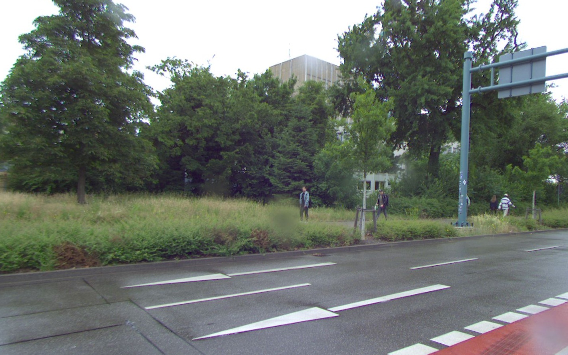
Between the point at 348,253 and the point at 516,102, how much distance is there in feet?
82.3

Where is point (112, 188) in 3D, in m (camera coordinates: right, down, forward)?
(-10.76, 0.66, 25.06)

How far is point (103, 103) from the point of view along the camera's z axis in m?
17.6

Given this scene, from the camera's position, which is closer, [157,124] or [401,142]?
[157,124]

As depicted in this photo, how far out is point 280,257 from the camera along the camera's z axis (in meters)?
10.3

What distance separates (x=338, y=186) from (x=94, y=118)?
13.4 meters

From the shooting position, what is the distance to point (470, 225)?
1668 cm

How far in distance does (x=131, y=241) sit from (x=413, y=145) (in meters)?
25.7

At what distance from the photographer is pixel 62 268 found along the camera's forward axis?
7708 millimetres

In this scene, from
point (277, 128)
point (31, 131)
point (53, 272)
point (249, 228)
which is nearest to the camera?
point (53, 272)

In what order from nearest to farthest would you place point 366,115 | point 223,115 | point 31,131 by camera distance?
point 366,115 < point 31,131 < point 223,115

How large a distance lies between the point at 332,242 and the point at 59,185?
19874 mm

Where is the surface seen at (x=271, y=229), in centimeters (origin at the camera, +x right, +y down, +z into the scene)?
(-33, 140, 1097)

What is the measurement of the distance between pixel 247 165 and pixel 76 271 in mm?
20919

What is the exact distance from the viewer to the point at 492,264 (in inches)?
364

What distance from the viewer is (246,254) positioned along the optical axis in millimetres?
9880

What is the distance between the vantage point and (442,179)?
30.5 metres

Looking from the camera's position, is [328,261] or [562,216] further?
[562,216]

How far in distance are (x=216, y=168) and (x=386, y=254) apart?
1747cm

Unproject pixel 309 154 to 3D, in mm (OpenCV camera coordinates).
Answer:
(1665, -1474, 26337)

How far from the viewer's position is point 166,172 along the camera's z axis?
93.9 feet

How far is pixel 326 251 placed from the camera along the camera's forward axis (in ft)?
37.4

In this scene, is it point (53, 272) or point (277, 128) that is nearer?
point (53, 272)
